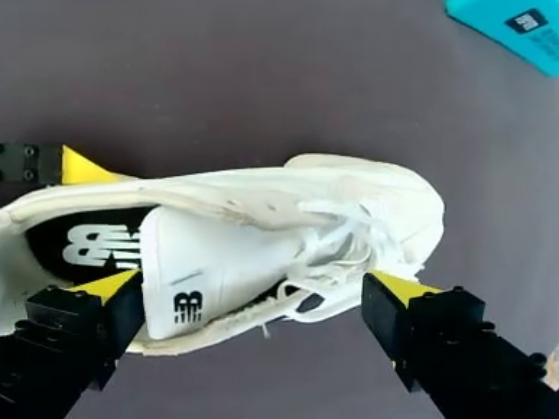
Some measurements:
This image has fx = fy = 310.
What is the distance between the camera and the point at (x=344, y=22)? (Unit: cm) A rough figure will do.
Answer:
Maybe 23 cm.
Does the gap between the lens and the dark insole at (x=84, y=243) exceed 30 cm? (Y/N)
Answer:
N
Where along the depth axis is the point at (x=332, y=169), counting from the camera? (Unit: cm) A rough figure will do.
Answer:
Roughly 17 cm.
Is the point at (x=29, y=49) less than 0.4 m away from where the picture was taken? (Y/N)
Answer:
Y
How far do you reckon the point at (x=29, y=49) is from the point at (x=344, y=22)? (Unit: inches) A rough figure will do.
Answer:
Somewhere around 10 in.
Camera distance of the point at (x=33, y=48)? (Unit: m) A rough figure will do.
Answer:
About 0.15 m from the camera.
